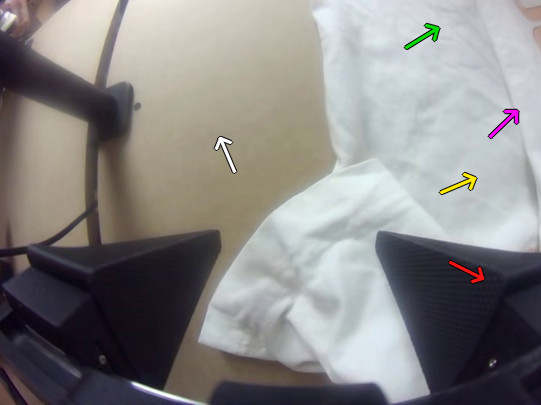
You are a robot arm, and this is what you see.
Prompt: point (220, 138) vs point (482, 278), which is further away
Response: My answer is point (220, 138).

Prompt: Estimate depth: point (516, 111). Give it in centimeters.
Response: That's 11.6 centimeters.

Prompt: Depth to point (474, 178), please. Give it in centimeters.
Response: 12.7 centimeters or so.

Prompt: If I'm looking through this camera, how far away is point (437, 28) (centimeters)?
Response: I'd say 12.8 centimeters.

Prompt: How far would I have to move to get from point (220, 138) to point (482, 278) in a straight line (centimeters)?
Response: approx 15.1 centimeters

